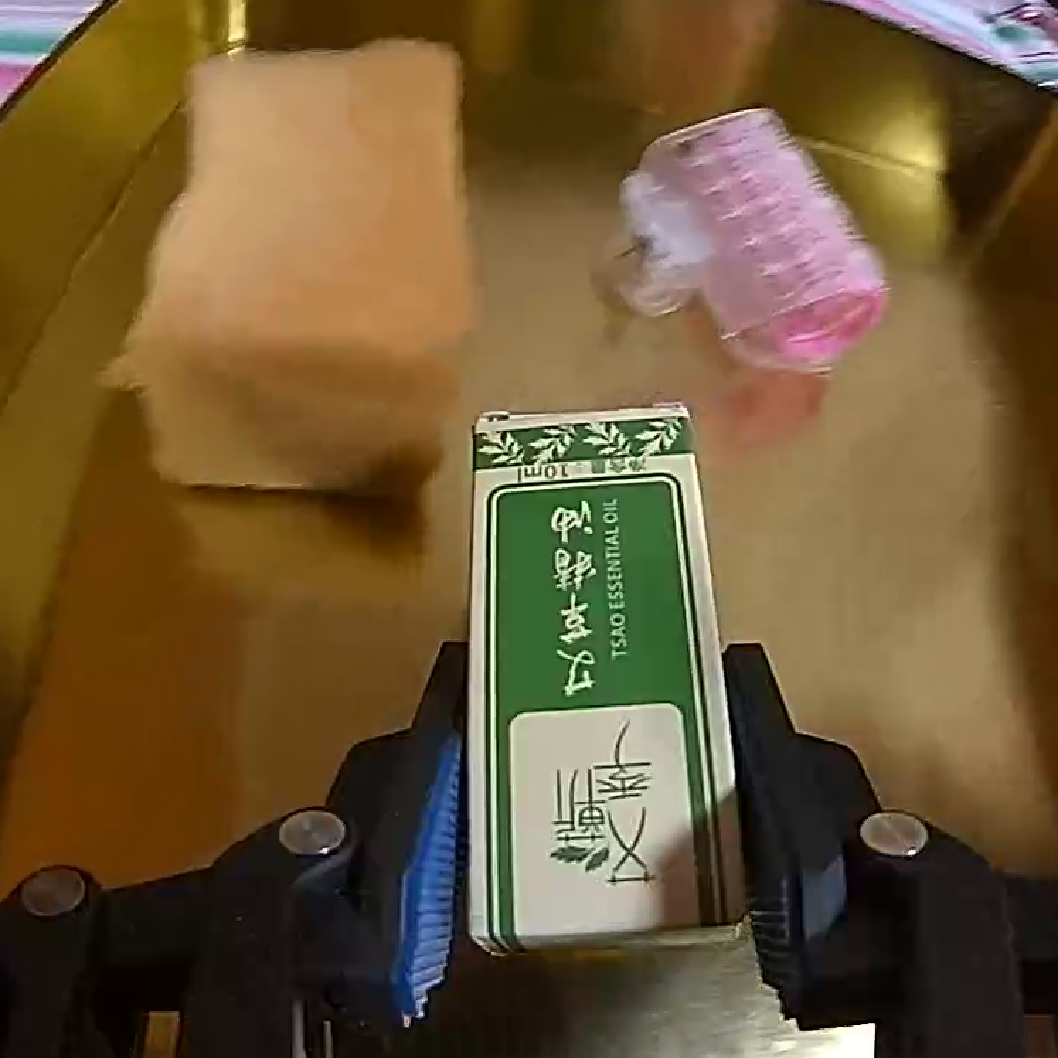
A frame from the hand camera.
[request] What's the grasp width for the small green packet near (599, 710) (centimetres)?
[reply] 2.9cm
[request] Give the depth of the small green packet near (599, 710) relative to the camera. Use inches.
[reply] 3.7in
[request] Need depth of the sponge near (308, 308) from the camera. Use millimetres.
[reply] 129mm
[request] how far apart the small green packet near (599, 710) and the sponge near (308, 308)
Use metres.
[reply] 0.076m
